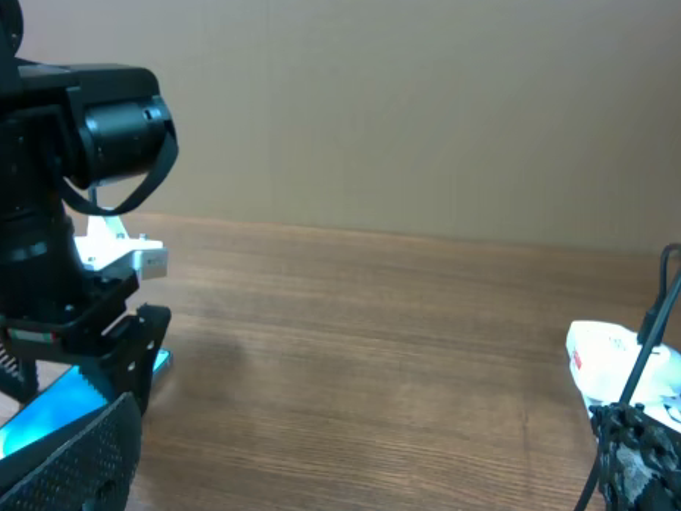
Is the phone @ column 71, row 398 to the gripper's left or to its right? left
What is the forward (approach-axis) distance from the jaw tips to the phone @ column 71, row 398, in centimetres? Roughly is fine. 18
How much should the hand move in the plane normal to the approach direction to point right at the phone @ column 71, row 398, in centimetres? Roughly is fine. left by 21, down by 16
